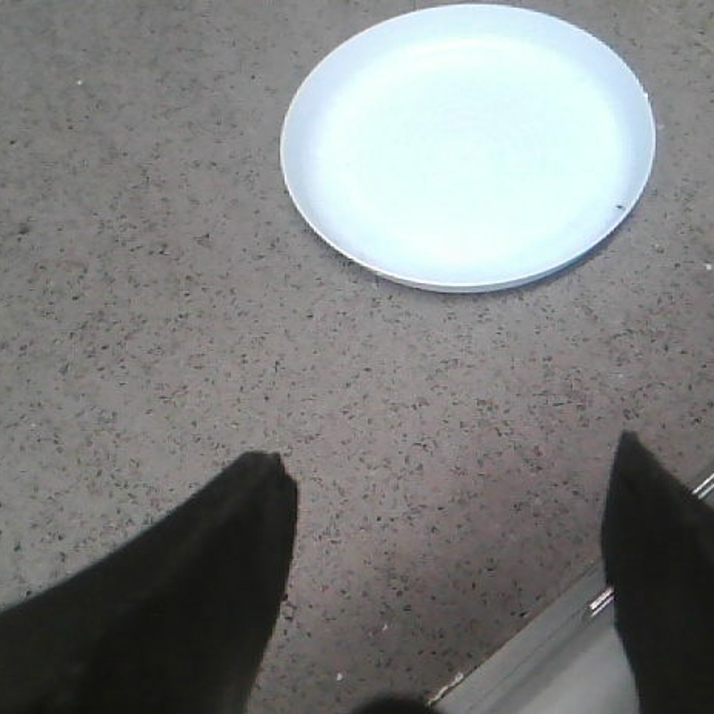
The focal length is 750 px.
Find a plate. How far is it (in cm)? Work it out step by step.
Pixel: (467, 145)
Edge pixels: (280, 148), (653, 148)
Span in the image = 653 - 280 = 373 px
Real span ≈ 18.2 cm
Distance = focal length × real span / span in the image = 750 × 18.2 / 373 = 36.6 cm
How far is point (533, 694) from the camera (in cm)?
26.6
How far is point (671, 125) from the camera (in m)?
0.39
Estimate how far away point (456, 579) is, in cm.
28.7
